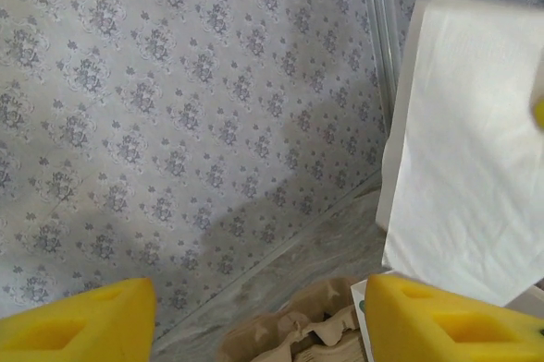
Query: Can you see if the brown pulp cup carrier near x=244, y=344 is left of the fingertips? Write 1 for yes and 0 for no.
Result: 1
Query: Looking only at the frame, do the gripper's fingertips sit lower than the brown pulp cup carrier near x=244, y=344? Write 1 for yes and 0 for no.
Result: 0
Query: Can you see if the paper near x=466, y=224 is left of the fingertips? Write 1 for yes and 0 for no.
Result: 0
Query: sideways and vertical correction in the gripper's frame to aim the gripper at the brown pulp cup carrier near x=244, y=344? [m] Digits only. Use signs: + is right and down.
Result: -0.015, 0.362
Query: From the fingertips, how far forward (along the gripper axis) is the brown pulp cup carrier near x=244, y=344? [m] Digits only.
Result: 0.262
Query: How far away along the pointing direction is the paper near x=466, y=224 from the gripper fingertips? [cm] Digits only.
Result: 12.8
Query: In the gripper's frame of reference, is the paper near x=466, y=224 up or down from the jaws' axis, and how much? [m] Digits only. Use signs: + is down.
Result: 0.069
